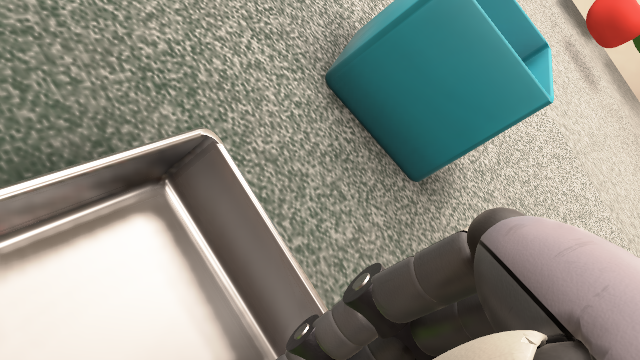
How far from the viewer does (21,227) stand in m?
0.253

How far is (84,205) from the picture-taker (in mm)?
281

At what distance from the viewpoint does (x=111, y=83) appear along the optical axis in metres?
0.340

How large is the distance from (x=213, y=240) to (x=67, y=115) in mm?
98

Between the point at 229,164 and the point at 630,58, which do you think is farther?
the point at 630,58

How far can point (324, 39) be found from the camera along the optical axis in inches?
21.95

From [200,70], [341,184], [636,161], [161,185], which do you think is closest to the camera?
[161,185]

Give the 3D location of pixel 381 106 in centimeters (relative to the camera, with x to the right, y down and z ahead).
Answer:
(5.2, -6.2, 51.2)

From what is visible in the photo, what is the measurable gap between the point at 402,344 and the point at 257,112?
0.970ft

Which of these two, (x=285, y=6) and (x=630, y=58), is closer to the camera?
(x=285, y=6)

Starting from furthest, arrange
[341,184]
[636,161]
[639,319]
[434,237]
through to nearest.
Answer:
[636,161], [434,237], [341,184], [639,319]

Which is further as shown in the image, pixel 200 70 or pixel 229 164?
pixel 200 70

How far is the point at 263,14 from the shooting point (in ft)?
1.639

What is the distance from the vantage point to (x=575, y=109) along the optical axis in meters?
1.203

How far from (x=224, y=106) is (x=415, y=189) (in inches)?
8.39

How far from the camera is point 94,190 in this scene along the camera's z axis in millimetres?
270

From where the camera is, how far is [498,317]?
9.7 centimetres

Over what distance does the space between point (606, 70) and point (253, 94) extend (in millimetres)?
1636

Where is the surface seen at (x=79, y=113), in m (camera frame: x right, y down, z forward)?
(-0.125, -0.035, 0.314)

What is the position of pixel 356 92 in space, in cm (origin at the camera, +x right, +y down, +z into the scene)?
(3.1, -7.4, 51.2)

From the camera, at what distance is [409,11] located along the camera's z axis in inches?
18.34

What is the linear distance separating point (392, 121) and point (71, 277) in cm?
31.9

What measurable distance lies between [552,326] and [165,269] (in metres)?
0.244
